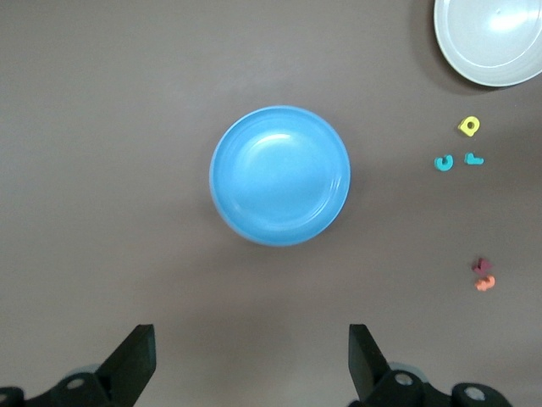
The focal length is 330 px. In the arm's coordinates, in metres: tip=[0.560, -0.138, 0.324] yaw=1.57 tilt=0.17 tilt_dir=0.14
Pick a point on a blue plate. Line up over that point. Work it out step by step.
Blue plate: pixel (279, 174)
Where the gripper would land: (260, 193)
Gap right in the picture ≈ 0.028 m
Gap up in the picture ≈ 0.026 m
Picture right, in the arm's axes = (cos(yaw), sin(yaw)) = (cos(1.57), sin(1.57)) = (0.001, 1.000)
Picture up, in the arm's axes = (-sin(yaw), cos(yaw)) = (-1.000, 0.001)
Move = gap right × picture right + gap up × picture up = 0.028 × (0.001, 1.000) + 0.026 × (-1.000, 0.001) = (-0.026, 0.028) m
Goal = tip + move = (0.560, -0.138) + (-0.026, 0.028) = (0.534, -0.110) m
Length of the move = √((-0.026)² + 0.028²) = 0.038 m
Lined up before the move (within 0.02 m)? 0.038 ≥ 0.02, so no
